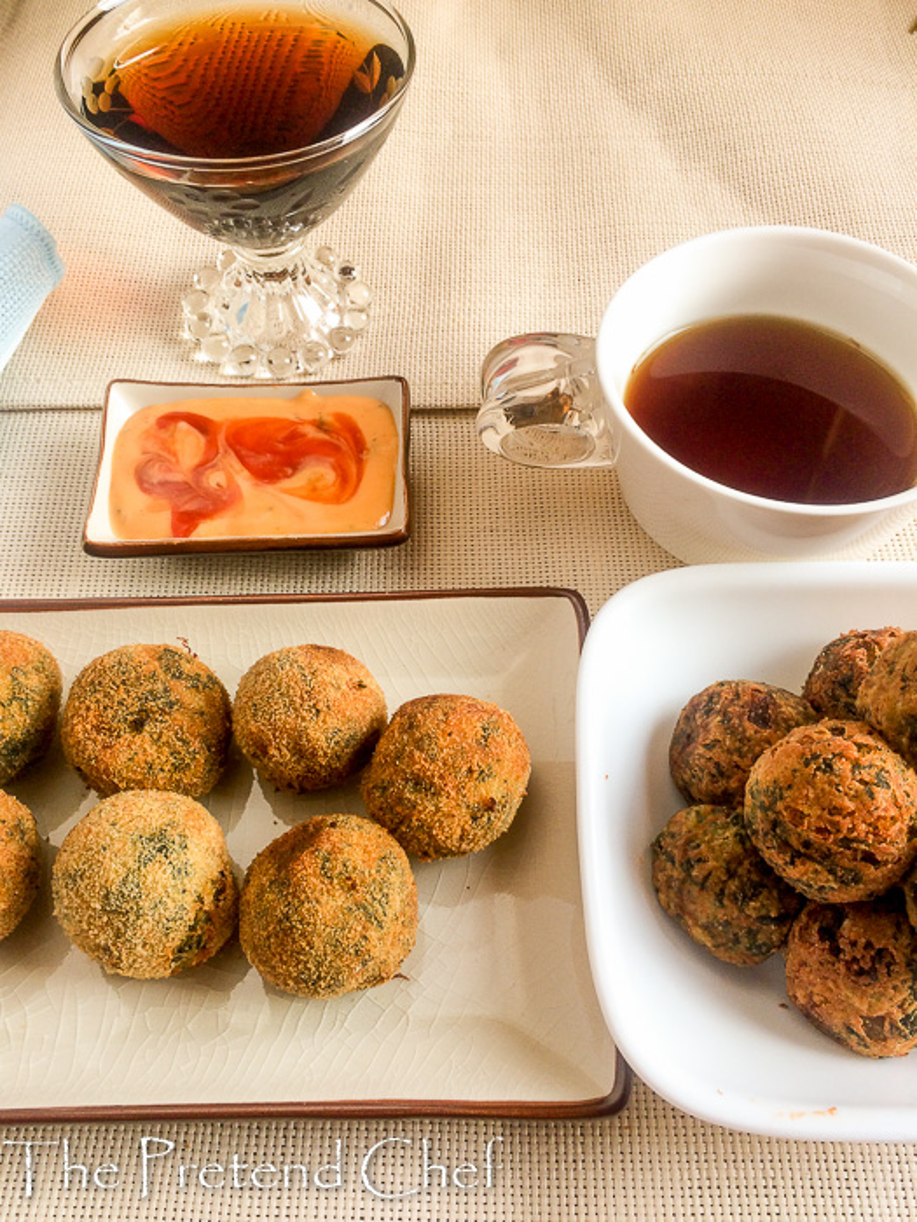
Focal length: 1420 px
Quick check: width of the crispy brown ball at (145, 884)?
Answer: Looks like 44 mm.
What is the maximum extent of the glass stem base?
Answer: I make the glass stem base about 60 mm.
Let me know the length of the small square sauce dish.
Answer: That's around 90 mm.
